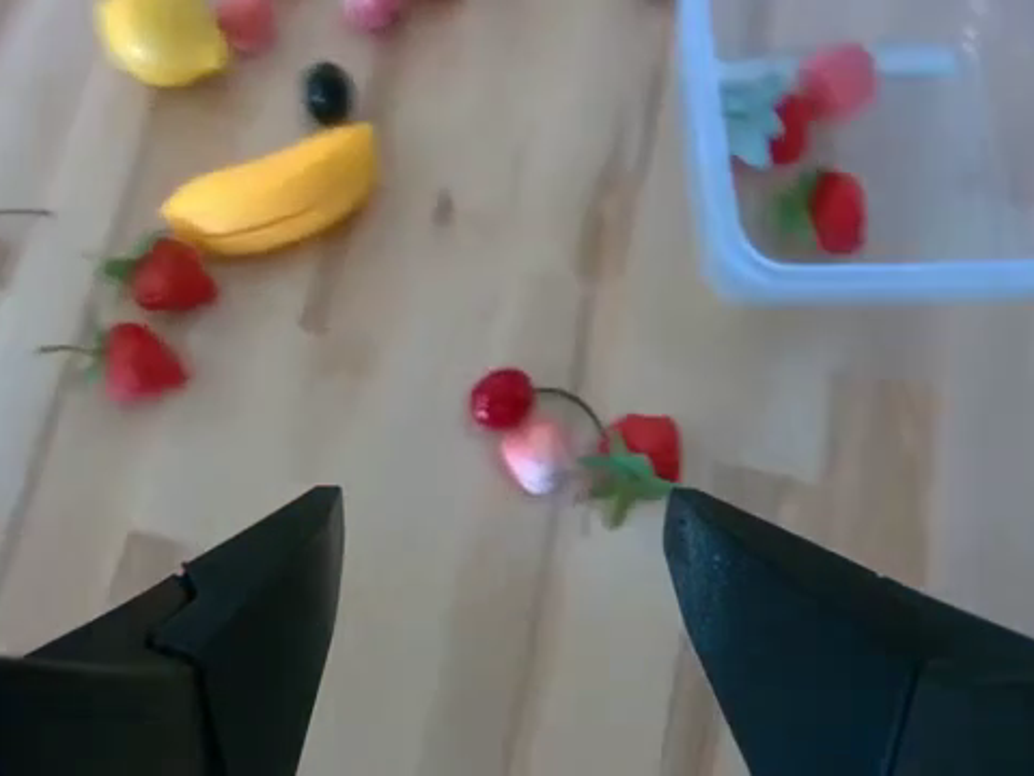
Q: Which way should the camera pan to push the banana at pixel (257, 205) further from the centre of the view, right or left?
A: right
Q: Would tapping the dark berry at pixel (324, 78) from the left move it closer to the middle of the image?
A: yes
